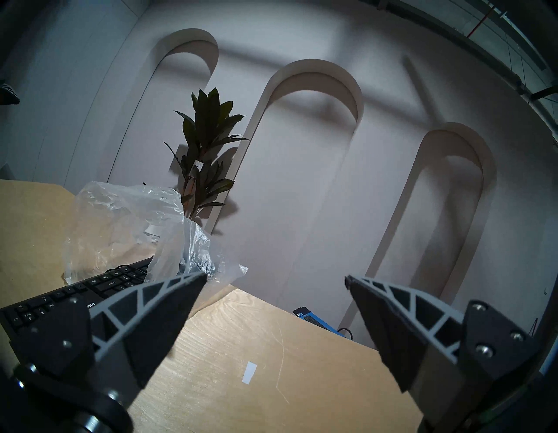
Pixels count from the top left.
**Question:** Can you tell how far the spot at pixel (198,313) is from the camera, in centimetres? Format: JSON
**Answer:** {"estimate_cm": 38.0}

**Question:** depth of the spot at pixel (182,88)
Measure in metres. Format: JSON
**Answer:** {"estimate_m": 1.876}

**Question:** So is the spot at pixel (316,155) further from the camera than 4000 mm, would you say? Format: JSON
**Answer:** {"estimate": false}

